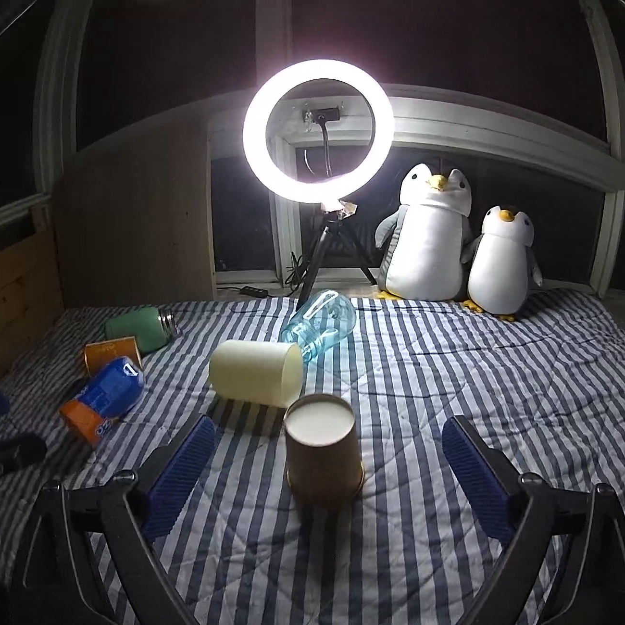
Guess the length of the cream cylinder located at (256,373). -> Roughly 0.112 meters.
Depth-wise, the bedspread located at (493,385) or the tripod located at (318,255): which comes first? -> The bedspread.
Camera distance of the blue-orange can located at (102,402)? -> Roughly 0.276 meters.
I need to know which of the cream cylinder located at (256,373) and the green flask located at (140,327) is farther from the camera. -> The green flask.
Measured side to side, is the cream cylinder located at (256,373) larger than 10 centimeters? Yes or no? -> No.
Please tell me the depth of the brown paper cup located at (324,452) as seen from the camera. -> Roughly 0.203 meters.
